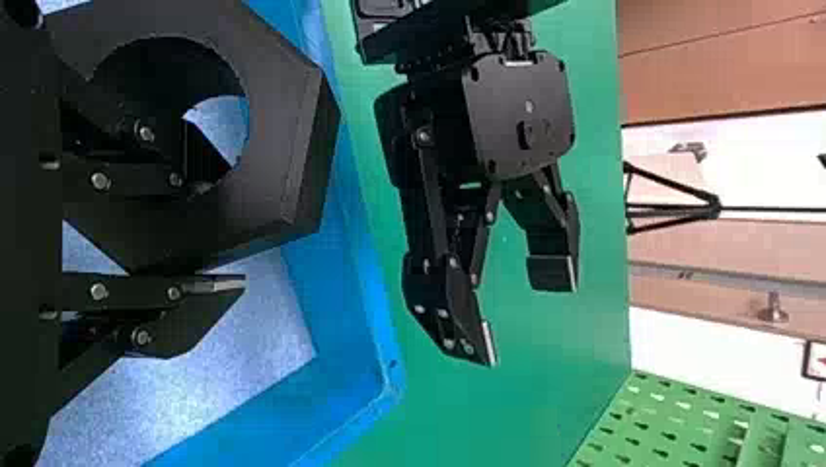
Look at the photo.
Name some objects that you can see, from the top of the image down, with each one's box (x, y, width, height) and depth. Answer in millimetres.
blue plastic bin: [41, 0, 364, 467]; 332 mm
green perforated panel: [571, 372, 255, 95]; 845 mm

